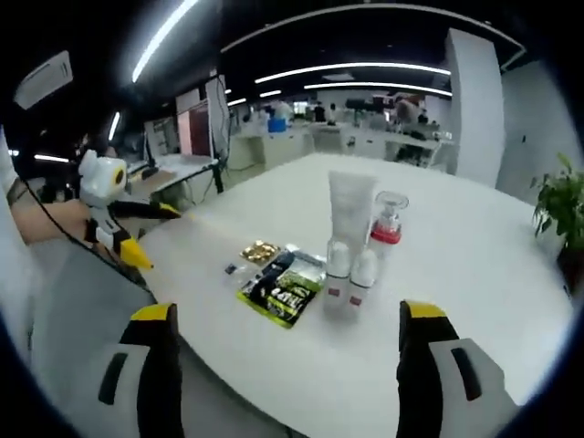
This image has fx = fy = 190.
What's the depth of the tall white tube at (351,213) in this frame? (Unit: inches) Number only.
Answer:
9.0
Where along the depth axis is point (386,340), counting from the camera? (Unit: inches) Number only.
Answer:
7.9
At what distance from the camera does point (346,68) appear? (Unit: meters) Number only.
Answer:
3.425
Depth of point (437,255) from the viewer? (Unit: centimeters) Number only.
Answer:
31.9
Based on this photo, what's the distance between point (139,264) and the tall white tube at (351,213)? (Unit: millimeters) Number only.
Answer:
273
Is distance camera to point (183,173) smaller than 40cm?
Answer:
no
